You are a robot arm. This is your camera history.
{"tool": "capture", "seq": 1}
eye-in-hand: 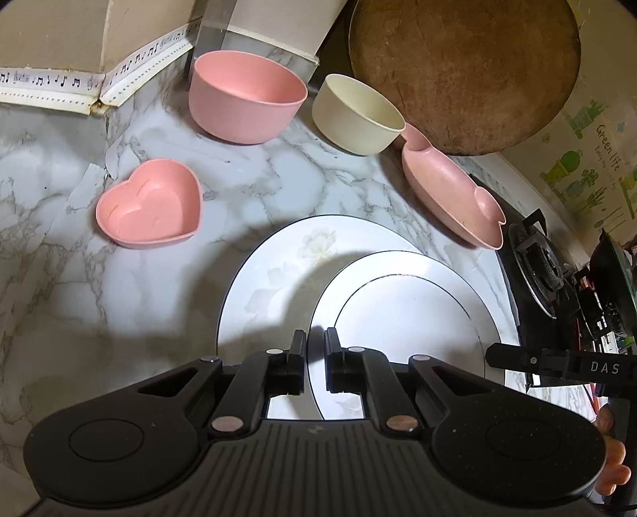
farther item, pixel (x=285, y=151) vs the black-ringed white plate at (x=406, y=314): Pixel (x=285, y=151)
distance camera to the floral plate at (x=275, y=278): 17.4 cm
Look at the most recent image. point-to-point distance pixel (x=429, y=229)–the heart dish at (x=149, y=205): 29.8 cm
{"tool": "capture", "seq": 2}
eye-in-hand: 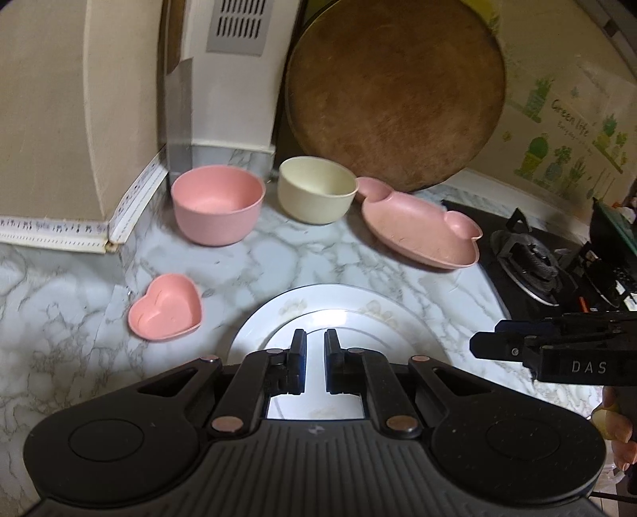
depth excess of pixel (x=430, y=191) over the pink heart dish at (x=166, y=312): 34.6 cm
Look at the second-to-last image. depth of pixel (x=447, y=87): 34.5 cm
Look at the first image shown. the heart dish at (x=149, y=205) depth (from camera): 18.3 cm
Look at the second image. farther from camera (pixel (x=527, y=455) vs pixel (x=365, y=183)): Pixel (x=365, y=183)
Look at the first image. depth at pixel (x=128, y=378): 13.2 cm
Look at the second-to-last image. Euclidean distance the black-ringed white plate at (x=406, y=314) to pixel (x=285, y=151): 19.8 cm
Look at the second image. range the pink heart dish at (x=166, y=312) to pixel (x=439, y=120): 48.6 cm
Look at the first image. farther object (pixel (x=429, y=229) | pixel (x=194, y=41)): Pixel (x=429, y=229)
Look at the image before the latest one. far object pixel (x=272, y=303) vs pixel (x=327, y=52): Pixel (x=327, y=52)
